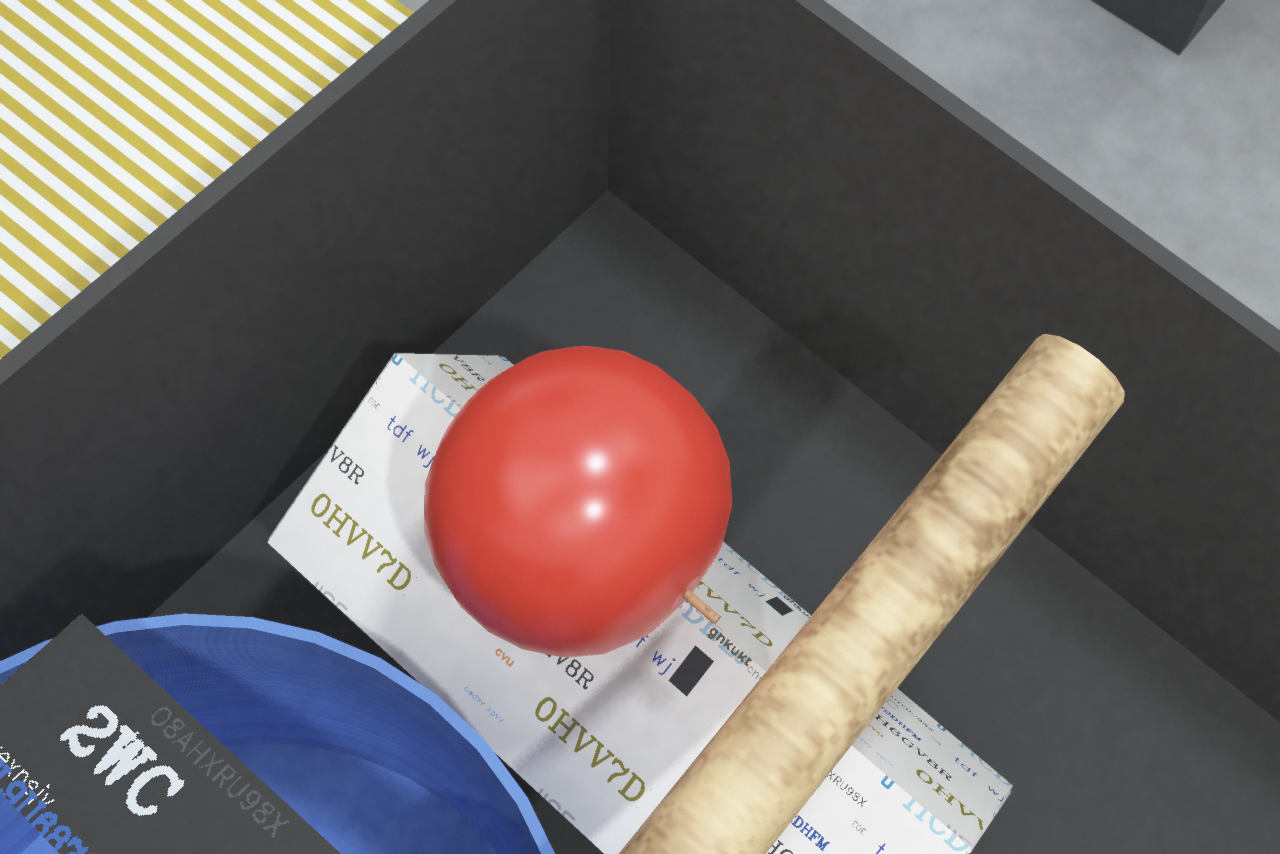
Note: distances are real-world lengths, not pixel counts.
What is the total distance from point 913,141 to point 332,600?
209 millimetres

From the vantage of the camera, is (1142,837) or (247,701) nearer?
(247,701)

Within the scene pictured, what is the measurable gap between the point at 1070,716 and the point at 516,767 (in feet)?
0.611

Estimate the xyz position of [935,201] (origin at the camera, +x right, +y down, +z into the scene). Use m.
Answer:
(0.082, -0.063, 0.489)

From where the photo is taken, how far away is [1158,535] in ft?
1.749

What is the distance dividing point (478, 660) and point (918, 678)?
15.4 cm

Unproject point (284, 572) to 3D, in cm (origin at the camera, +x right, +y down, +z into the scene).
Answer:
(-11.6, 4.8, 57.5)

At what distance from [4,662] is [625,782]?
16.4 cm

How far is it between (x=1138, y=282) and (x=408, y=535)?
0.210 meters

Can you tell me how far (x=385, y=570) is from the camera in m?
0.502

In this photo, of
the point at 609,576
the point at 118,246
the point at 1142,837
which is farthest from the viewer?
the point at 118,246

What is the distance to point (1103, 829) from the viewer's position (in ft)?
1.795

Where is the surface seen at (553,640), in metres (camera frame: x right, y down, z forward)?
(-0.021, 0.051, 0.420)

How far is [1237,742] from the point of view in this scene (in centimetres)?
56.0

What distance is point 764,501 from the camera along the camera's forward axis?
23.20 inches

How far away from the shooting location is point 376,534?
50.3 centimetres

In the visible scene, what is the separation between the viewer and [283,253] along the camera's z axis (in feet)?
1.580

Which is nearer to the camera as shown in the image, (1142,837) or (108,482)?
(108,482)

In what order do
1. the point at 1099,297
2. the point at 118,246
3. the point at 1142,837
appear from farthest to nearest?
the point at 118,246 → the point at 1142,837 → the point at 1099,297

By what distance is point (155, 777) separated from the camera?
0.361m

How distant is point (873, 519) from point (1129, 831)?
0.417 ft

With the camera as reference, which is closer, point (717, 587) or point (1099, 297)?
point (1099, 297)

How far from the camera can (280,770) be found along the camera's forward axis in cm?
54.4
